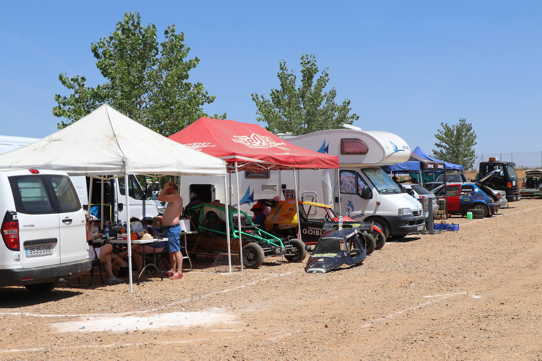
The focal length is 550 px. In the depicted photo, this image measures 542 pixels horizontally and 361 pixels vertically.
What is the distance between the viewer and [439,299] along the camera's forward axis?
745 centimetres

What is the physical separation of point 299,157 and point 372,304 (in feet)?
17.6

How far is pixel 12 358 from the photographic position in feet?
16.9

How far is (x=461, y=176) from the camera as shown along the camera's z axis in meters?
29.1

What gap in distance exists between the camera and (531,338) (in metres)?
5.38

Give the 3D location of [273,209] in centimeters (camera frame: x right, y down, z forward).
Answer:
(5, 68, 1277)

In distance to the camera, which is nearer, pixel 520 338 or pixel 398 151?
pixel 520 338

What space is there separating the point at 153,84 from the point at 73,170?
13.0 meters

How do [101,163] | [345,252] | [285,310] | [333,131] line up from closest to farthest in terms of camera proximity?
[285,310] → [101,163] → [345,252] → [333,131]

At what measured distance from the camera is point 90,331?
618 centimetres

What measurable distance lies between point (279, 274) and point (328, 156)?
3972 millimetres

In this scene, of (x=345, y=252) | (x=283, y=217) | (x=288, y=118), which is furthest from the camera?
(x=288, y=118)

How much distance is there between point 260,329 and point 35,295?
423 cm

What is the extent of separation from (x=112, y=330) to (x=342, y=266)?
18.4 ft

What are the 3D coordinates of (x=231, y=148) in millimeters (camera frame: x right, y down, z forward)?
(-802, -649, 11188)

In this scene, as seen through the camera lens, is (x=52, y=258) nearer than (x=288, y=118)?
Yes

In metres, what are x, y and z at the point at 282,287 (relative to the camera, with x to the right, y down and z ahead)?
(0.19, 1.72, 8.83)

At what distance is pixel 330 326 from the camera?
6102mm

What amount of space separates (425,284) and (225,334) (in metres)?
3.98

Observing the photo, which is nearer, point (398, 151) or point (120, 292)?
point (120, 292)

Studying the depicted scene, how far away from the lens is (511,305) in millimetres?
6938

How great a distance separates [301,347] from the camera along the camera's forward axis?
5.29m

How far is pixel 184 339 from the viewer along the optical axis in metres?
5.75
